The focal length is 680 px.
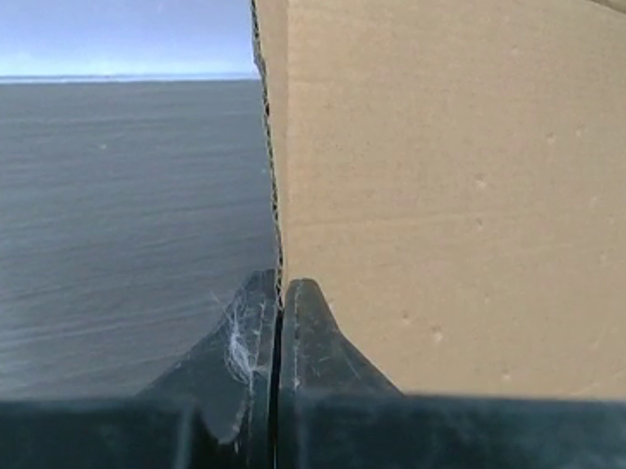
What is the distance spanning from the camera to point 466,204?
9.32 inches

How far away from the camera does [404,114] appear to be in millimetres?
213

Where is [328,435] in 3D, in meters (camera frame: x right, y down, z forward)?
(0.001, 0.011, 0.037)

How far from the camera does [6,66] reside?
0.474 m

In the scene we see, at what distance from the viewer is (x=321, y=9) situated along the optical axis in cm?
18.9

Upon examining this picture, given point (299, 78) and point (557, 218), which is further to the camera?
point (557, 218)

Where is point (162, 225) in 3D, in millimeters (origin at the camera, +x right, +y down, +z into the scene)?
(-92, -6, 410)

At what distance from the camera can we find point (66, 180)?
0.411 metres

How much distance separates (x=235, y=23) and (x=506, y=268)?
356mm

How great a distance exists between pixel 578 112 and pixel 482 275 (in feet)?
0.268

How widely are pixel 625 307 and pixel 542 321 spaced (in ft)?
0.204

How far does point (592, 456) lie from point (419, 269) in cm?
19.1

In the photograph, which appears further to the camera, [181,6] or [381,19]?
[181,6]

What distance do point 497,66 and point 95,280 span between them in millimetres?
240

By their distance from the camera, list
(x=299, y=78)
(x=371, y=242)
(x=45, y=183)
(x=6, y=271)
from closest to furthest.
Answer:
(x=299, y=78) < (x=371, y=242) < (x=6, y=271) < (x=45, y=183)

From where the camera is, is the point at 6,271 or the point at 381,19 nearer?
the point at 381,19

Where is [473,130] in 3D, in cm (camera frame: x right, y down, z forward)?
(5.5, -3.6, 23.4)

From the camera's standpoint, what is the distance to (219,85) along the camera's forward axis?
1.732ft

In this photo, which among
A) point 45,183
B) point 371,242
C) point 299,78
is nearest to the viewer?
point 299,78

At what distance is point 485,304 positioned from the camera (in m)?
0.249

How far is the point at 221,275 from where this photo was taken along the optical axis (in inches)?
15.64

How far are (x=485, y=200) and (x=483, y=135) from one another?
23mm

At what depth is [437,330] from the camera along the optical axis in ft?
0.766
